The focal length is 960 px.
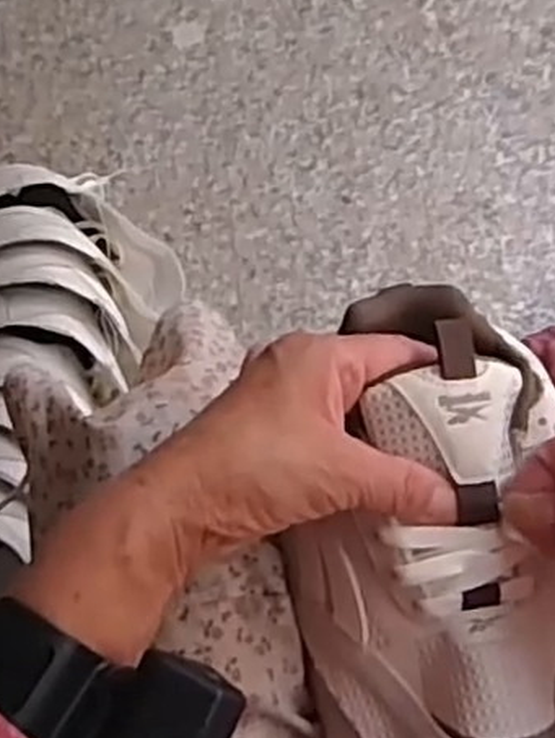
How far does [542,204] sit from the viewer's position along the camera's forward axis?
2.933 feet

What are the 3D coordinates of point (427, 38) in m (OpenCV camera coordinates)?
(0.149, -0.329, 0.943)

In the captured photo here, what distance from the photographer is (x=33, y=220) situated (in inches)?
31.53

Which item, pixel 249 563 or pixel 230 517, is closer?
pixel 230 517

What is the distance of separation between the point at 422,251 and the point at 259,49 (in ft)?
0.877

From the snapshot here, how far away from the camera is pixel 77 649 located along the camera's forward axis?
312mm

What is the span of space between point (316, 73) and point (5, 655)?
2.467 ft

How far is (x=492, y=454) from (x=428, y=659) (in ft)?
0.277

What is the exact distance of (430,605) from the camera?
0.375 metres

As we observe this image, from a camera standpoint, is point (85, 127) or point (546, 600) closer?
point (546, 600)

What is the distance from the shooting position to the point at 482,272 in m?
0.878

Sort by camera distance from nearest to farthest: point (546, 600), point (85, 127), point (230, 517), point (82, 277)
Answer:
point (230, 517)
point (546, 600)
point (82, 277)
point (85, 127)

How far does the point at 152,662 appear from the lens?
0.306m

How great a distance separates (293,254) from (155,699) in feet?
2.074

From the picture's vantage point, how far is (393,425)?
0.372m

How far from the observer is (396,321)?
423 millimetres

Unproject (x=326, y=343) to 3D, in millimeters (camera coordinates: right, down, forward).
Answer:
(19, -10, 364)

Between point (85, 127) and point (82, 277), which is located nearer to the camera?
point (82, 277)

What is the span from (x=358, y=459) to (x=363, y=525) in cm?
4.2

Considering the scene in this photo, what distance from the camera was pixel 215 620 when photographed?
0.400 metres

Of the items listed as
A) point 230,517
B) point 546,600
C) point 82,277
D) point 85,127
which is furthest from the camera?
point 85,127

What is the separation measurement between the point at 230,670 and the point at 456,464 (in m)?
0.126

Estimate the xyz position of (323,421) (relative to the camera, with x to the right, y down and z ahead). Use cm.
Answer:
(1.7, 1.9, 35.4)
